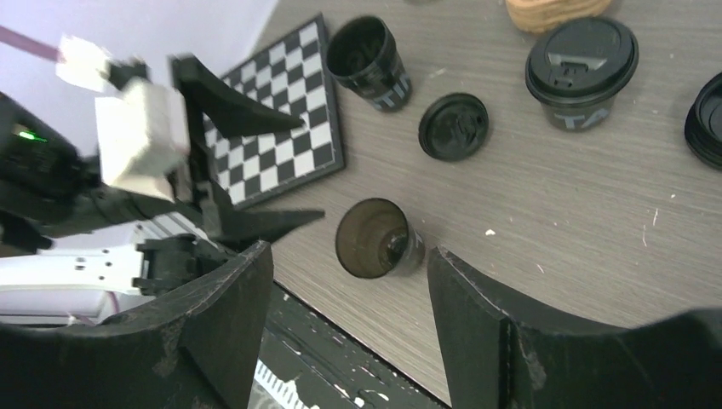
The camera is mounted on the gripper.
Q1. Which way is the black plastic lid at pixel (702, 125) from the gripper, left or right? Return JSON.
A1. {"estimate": "right"}

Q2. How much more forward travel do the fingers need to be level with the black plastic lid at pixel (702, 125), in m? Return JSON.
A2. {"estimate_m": 0.174}

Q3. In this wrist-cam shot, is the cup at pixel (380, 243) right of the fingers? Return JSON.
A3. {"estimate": true}

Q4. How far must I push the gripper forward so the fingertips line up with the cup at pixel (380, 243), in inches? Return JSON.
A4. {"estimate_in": 7.2}

